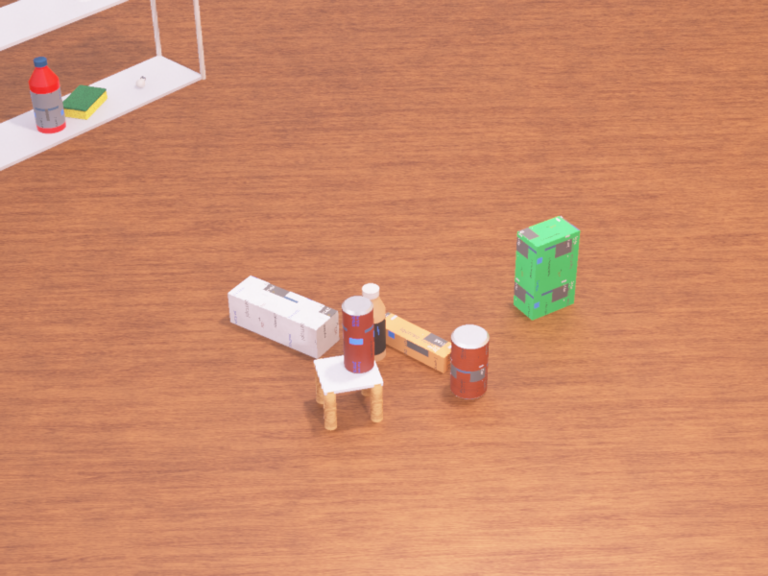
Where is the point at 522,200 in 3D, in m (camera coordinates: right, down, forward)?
(0.300, -0.190, 2.971)

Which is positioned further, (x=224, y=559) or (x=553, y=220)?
(x=553, y=220)

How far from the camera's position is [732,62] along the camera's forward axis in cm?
348.7

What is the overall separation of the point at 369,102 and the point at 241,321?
925mm

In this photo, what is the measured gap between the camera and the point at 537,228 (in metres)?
2.57

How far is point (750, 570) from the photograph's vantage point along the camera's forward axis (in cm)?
210.4

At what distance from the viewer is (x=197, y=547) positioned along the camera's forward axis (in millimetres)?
2156

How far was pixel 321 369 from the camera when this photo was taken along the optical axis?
2.37 m

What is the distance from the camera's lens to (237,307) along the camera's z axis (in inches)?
102.12

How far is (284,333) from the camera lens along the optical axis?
2.55m

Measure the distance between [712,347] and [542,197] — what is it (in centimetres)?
59.0

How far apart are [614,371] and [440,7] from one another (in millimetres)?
1603

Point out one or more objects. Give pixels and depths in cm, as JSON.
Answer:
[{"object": "box", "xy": [545, 267], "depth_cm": 256.4}]

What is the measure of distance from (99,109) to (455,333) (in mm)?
1323

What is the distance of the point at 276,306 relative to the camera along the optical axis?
2.55 m

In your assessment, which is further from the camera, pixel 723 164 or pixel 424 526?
pixel 723 164

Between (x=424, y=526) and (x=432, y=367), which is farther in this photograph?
(x=432, y=367)

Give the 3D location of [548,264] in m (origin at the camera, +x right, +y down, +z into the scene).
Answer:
(0.307, -0.044, 2.564)
